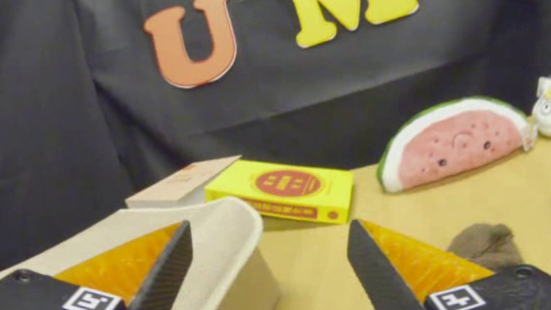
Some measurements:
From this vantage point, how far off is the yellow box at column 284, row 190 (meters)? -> 0.593
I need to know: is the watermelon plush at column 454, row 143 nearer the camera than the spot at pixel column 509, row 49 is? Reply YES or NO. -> YES
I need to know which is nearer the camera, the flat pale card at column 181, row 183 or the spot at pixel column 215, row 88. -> flat pale card at column 181, row 183
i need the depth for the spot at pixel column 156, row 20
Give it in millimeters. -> 938
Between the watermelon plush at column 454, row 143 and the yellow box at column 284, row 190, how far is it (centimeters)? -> 32.0
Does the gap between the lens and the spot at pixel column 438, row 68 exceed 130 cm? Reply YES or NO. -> NO
